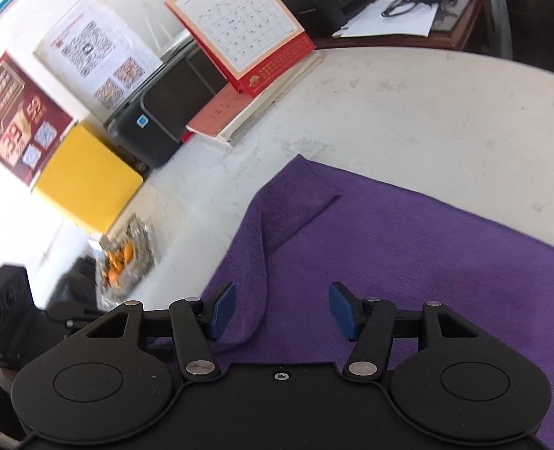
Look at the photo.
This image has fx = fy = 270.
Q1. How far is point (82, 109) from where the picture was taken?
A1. 19.9 inches from the camera.

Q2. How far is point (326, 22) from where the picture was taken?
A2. 22.0 inches from the camera.

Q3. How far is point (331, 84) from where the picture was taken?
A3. 16.4 inches from the camera.

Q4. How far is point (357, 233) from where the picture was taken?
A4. 9.8 inches from the camera.

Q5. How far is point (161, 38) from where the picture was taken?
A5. 24.7 inches from the camera.

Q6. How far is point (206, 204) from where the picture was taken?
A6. 16.2 inches from the camera.

